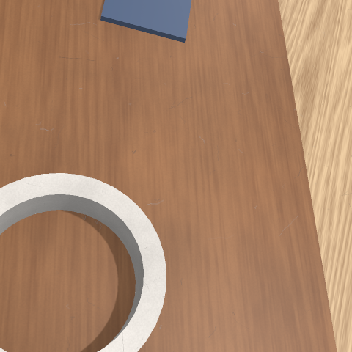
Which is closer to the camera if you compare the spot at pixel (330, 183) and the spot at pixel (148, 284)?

the spot at pixel (148, 284)

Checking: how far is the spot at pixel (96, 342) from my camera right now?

about 0.239 metres

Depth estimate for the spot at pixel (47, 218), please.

about 0.257 metres

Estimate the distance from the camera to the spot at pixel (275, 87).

about 0.325 metres

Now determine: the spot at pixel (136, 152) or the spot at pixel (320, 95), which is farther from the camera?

the spot at pixel (320, 95)

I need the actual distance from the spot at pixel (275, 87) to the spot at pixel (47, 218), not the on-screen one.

about 0.168 metres

